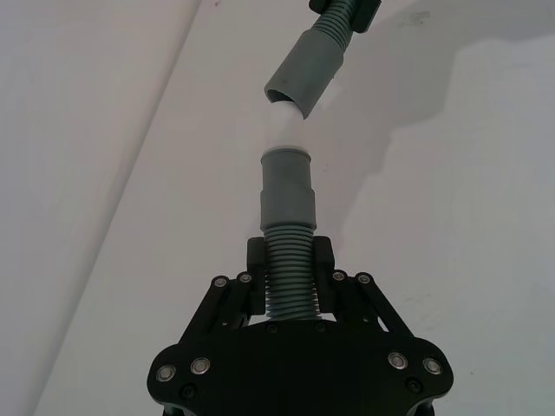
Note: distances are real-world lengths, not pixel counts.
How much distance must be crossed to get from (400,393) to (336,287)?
5.1cm

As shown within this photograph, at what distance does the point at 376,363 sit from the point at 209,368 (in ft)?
0.161

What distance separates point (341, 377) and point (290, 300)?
0.051 m

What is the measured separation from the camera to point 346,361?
3.94 inches

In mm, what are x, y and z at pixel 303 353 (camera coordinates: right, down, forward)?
(8, 43, 103)

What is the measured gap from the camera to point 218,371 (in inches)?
3.81

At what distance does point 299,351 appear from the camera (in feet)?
0.340

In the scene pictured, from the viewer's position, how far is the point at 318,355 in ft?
0.334

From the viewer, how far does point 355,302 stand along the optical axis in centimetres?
13.2

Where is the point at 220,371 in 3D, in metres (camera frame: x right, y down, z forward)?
(-0.016, 0.046, 0.097)

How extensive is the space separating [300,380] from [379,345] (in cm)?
2.9

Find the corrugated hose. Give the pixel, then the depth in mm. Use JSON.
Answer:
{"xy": [288, 277], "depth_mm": 146}

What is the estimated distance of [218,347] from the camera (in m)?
0.105

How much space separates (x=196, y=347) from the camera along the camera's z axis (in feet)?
0.347

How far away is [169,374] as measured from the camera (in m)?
0.097
